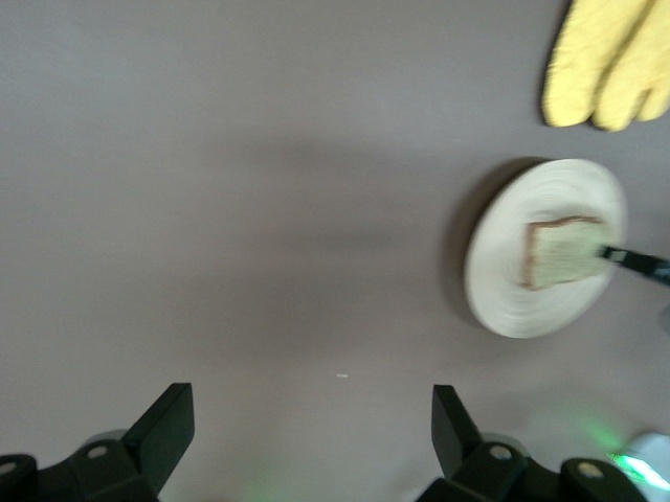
how far between the spot at x=284, y=243 and the spot at x=336, y=336
Answer in inches.
Answer: 6.8 inches
which of the spot at x=639, y=157 and the spot at x=598, y=71 does the camera see from farther away
Answer: The spot at x=639, y=157
At what distance from the camera does the spot at x=284, y=243 appear (inches)?
Answer: 21.2 inches
Checking: how far is the spot at x=336, y=336 from my camera right now (inches)?
Answer: 24.2 inches
Let me know the depth of the spot at x=377, y=36. Answer in inches.
Answer: 19.4 inches
